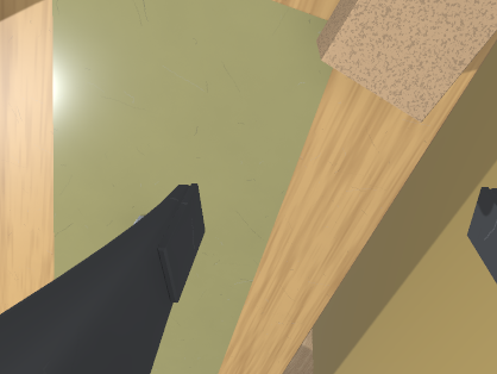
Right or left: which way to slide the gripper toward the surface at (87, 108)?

left

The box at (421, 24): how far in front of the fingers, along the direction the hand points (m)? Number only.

0.122

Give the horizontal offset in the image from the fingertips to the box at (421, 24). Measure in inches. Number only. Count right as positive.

2.1

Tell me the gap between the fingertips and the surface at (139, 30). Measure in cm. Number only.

23.0

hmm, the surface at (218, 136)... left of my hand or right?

left

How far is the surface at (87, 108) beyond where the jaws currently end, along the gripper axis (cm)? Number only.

18.7

